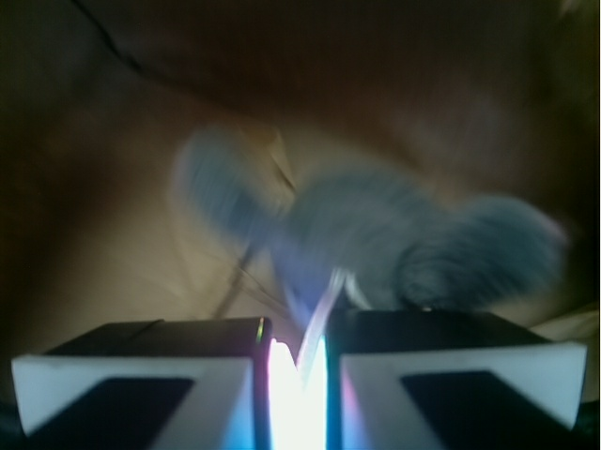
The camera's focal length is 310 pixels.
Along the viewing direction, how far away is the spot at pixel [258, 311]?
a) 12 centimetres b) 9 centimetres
a
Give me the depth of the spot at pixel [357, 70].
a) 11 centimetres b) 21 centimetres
a
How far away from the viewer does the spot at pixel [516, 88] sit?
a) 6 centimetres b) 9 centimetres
b
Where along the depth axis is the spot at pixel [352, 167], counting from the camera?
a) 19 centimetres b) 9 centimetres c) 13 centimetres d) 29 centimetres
c
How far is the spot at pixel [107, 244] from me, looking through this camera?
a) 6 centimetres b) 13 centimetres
b
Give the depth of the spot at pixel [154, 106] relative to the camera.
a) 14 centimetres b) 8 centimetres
a
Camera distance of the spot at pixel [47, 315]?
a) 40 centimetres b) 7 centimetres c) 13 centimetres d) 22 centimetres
c
